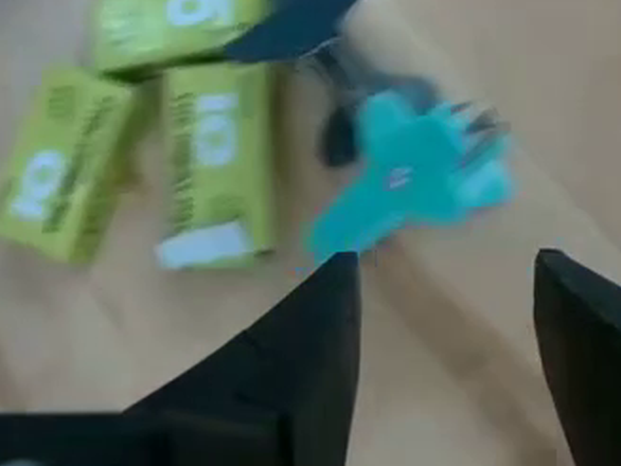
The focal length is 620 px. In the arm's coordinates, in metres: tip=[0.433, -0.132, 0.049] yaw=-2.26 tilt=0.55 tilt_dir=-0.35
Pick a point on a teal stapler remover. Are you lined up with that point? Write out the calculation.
Teal stapler remover: pixel (406, 179)
Where the gripper would land: (486, 286)
Gap right in the picture ≈ -0.014 m
Gap up in the picture ≈ 0.023 m
Picture right, in the arm's axes = (cos(yaw), sin(yaw)) = (cos(-2.26), sin(-2.26)) = (-0.636, -0.772)
Picture up, in the arm's axes = (-sin(yaw), cos(yaw)) = (0.772, -0.636)
Move = gap right · picture right + gap up · picture up = -0.014 · (-0.636, -0.772) + 0.023 · (0.772, -0.636) = (0.027, -0.004) m
New position = tip + move = (0.433, -0.132) + (0.027, -0.004) = (0.460, -0.136) m
Distance to move = √(0.027² + (-0.004)²) = 0.027 m
Lined up (within 0.02 m)? 0.027 ≥ 0.02, so no
